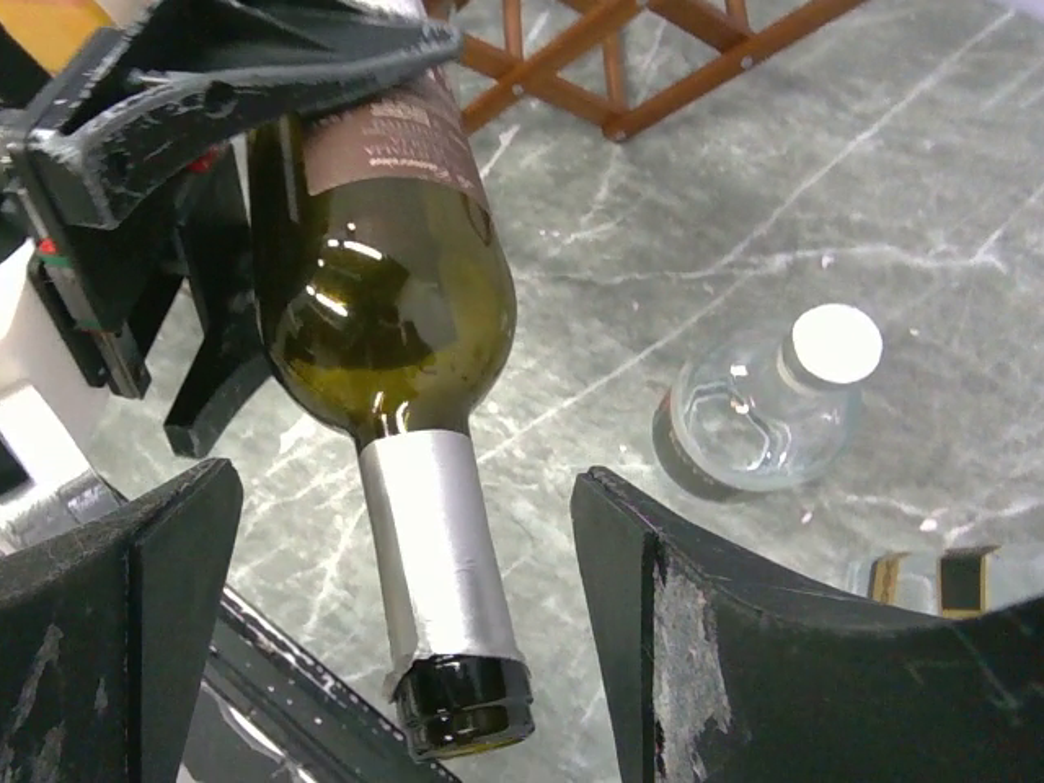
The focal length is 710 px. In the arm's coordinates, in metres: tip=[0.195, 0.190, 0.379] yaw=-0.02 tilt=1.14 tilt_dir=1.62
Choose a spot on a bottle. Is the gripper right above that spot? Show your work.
Bottle: at (754, 423)
Spot straight below the gripper: (415, 483)
Gap right in the picture: about 0.132 m
Gap up in the picture: about 0.054 m
Picture right, in the arm's axes = (cos(yaw), sin(yaw)) = (cos(-0.02), sin(-0.02)) = (1.000, -0.020)
Picture up, in the arm's axes = (-sin(yaw), cos(yaw)) = (0.020, 1.000)
Move = gap right * picture right + gap up * picture up = 0.132 * (1.000, -0.020) + 0.054 * (0.020, 1.000) = (0.133, 0.051) m
Target = tip + move = (0.195, 0.190) + (0.133, 0.051) = (0.328, 0.241) m
Distance to move = sqrt(0.133^2 + 0.051^2) = 0.142 m
Lined up (within 0.02 m)? 0.142 >= 0.02, so no
